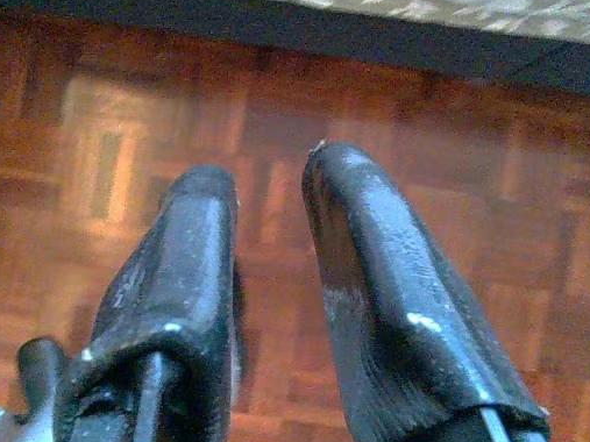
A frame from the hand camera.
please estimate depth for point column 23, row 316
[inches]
The camera is 26.6in from point column 23, row 316.

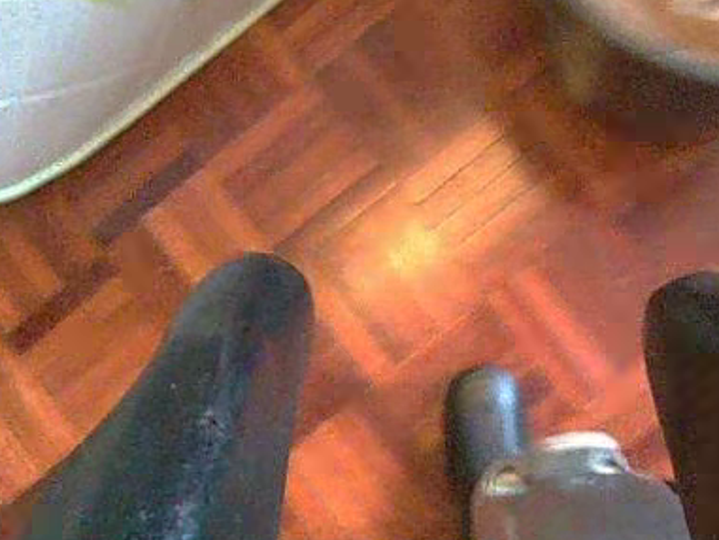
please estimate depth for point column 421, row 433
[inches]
The camera is 25.6in from point column 421, row 433.

